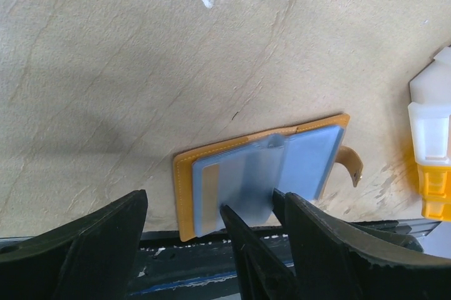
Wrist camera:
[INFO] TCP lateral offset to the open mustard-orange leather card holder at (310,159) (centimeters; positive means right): +8.1
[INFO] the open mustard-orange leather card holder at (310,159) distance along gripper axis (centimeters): 7.6
